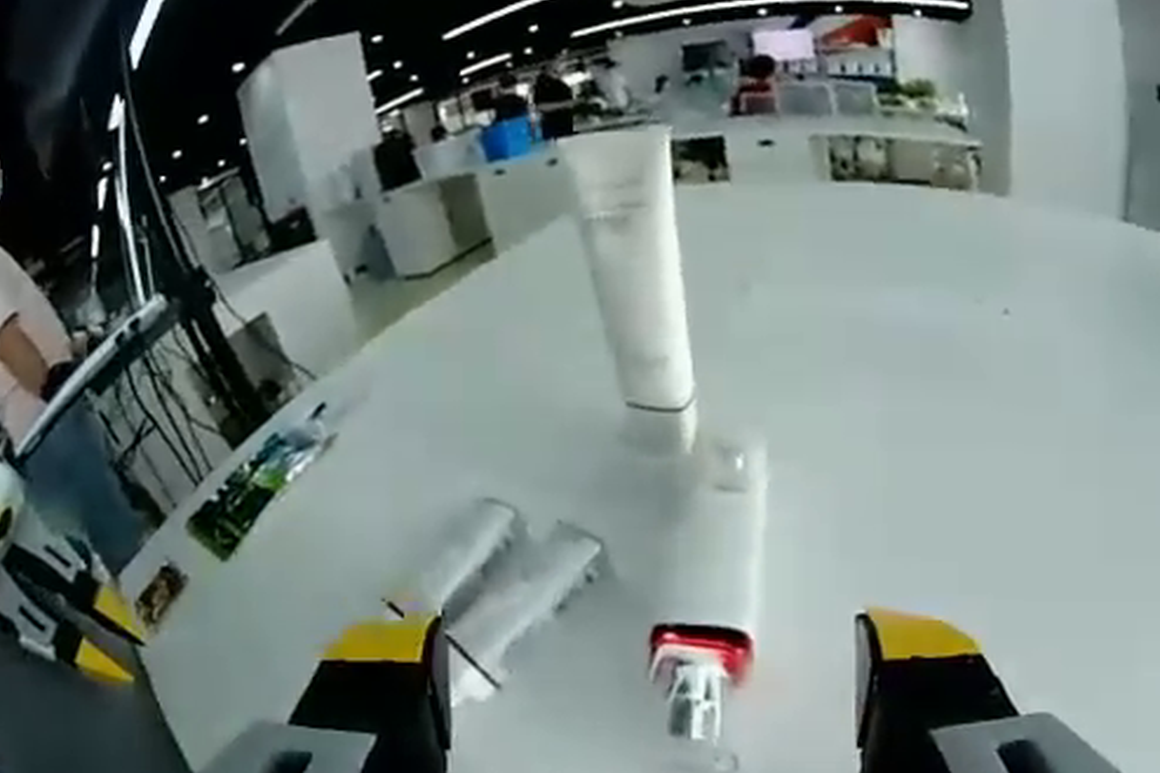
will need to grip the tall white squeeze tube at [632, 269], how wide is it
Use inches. 1.8 in
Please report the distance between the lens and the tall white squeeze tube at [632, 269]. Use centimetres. 23.8 cm
